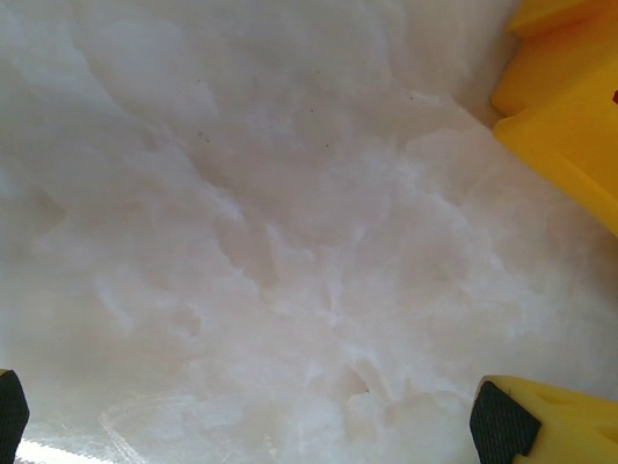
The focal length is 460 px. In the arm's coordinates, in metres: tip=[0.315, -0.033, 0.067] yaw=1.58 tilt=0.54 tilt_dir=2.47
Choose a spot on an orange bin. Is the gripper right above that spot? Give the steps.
Orange bin: at (575, 99)
Where the gripper would land: (185, 329)
Gap right in the picture ~ 0.105 m
Gap up in the picture ~ 0.070 m
Picture right, in the arm's axes = (cos(yaw), sin(yaw)) = (cos(1.58), sin(1.58)) = (-0.009, 1.000)
Picture up, in the arm's axes = (-sin(yaw), cos(yaw)) = (-1.000, -0.009)
Move = gap right * picture right + gap up * picture up = 0.105 * (-0.009, 1.000) + 0.070 * (-1.000, -0.009) = (-0.071, 0.104) m
Goal = tip + move = (0.315, -0.033) + (-0.071, 0.104) = (0.244, 0.071) m
Length of the move = sqrt((-0.071)**2 + 0.104**2) = 0.126 m
Lined up (within 0.02 m)? 0.126 >= 0.02, so no
